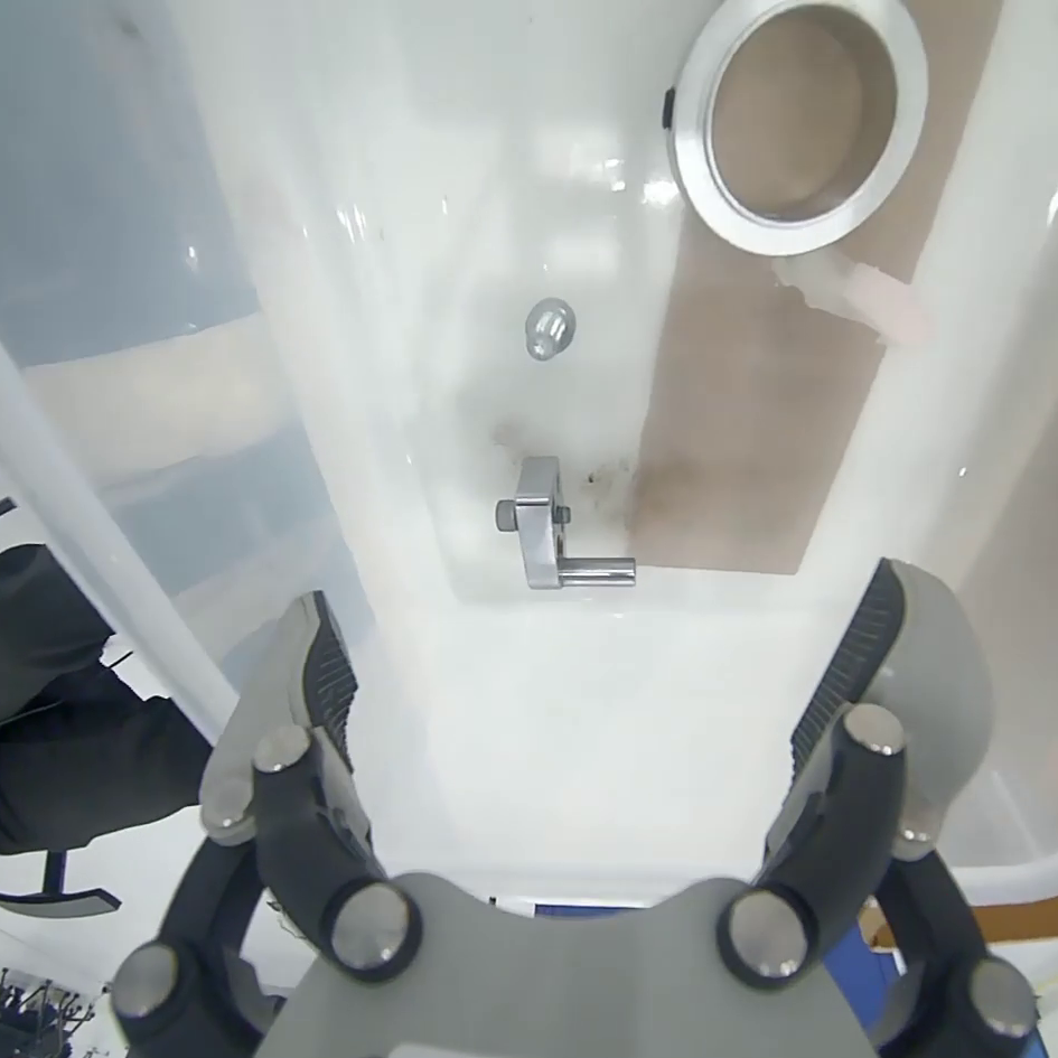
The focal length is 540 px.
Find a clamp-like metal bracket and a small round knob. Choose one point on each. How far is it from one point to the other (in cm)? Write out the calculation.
Clamp-like metal bracket: pixel (545, 537), depth ≈ 16.1 cm
Small round knob: pixel (550, 328), depth ≈ 14.0 cm
Offset across the image ≈ 5.4 cm
Depth offset = 16.1 - 14.0 = 2.1 cm
Distance = √(offset across the image² + depth offset²) = √(5.4² + 2.1²) = 5.8 cm
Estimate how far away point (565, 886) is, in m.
0.142
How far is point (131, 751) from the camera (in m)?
0.683
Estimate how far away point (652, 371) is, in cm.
14.7
